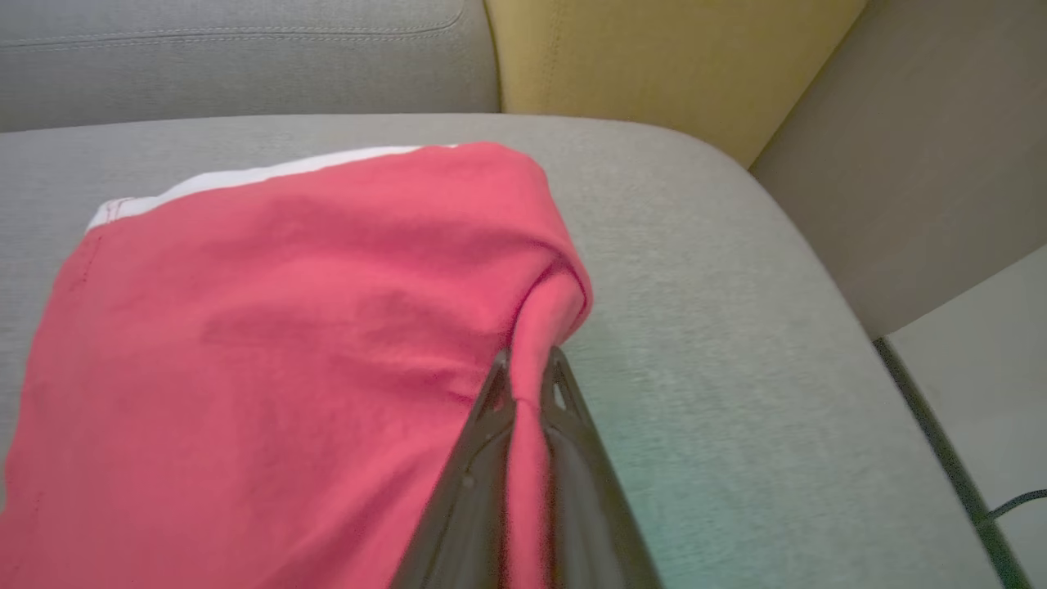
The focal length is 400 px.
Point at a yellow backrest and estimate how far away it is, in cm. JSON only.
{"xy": [655, 56], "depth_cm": 33.6}
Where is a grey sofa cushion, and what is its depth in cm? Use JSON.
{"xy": [719, 326], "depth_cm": 18.7}
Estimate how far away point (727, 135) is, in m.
0.42
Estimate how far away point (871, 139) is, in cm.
37.5
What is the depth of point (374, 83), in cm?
36.9
